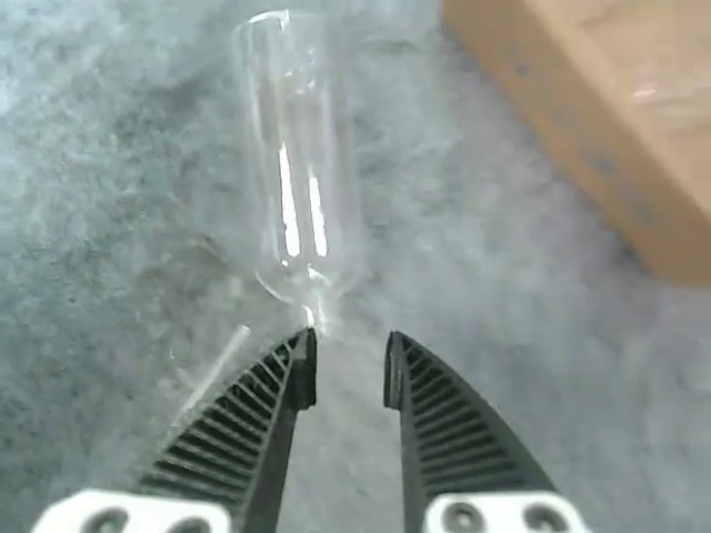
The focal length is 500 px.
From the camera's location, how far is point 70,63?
0.197m

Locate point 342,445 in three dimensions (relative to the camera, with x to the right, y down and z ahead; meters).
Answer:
(-0.009, 0.071, 0.200)

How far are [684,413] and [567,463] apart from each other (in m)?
0.055

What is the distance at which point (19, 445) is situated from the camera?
7.56 inches

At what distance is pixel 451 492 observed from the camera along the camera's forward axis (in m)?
0.081

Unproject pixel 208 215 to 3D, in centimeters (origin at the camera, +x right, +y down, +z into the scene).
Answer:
(-6.2, -2.0, 19.8)

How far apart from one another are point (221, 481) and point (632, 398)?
18.4 centimetres

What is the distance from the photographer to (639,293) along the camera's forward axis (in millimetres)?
209

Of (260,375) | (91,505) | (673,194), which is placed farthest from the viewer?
(673,194)

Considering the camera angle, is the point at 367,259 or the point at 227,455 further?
the point at 367,259

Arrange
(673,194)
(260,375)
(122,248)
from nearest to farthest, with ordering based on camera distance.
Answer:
(260,375) < (673,194) < (122,248)

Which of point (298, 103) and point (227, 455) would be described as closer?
point (227, 455)

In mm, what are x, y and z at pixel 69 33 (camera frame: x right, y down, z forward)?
(-117, -92, 198)

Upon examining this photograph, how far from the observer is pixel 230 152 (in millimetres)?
200

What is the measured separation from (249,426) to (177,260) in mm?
116

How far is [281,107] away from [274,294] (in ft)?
0.247

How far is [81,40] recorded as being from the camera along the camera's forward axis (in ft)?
0.649

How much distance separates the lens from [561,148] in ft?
0.665

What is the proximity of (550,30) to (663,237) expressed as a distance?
0.088m

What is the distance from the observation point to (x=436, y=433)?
0.095 m

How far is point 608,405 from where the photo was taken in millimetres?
208

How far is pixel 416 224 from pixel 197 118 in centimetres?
9.7

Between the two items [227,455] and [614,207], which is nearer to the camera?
[227,455]
